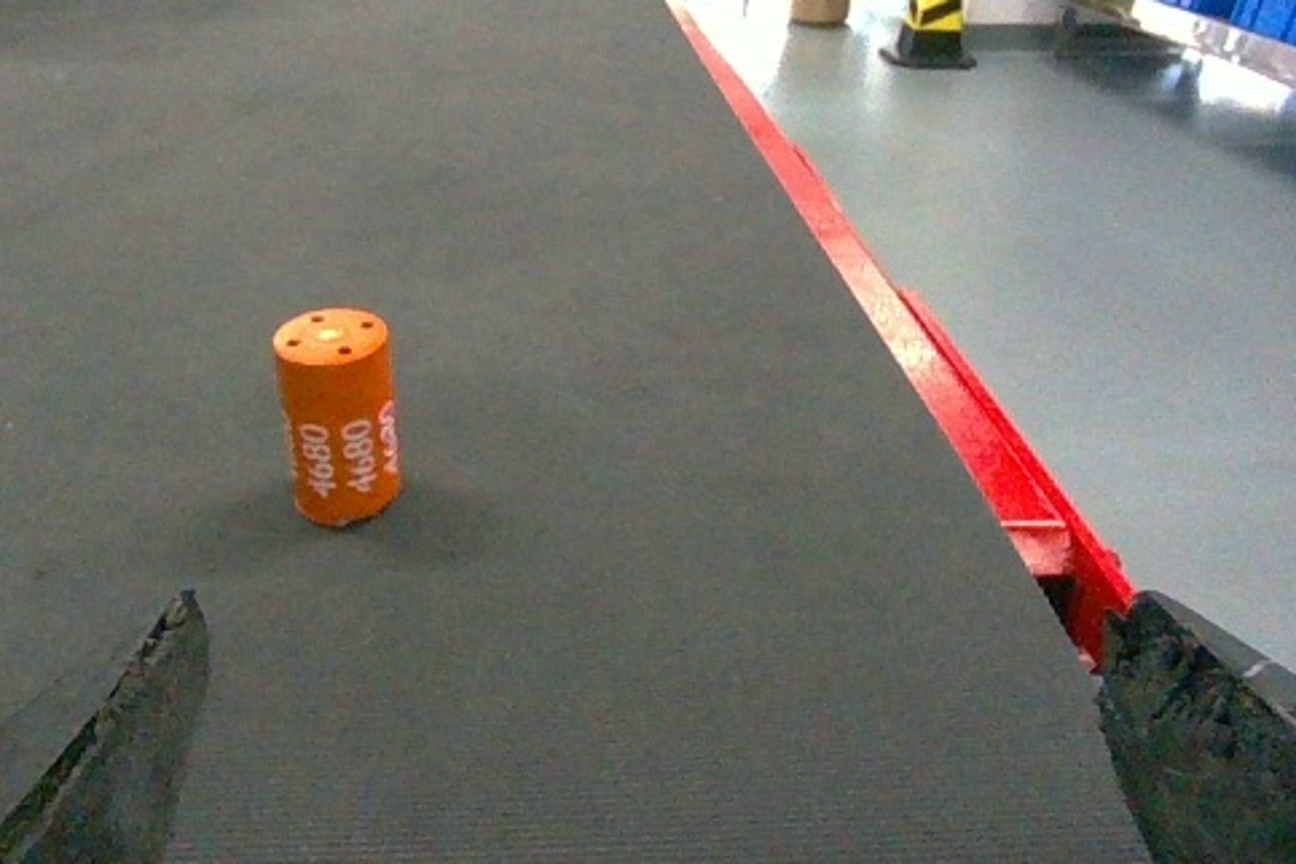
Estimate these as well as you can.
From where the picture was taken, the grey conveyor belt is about 377 mm away.
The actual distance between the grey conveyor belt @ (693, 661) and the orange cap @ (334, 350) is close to 174 mm.
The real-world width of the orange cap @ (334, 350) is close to 41 mm.
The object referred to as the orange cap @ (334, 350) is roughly 86 mm long.
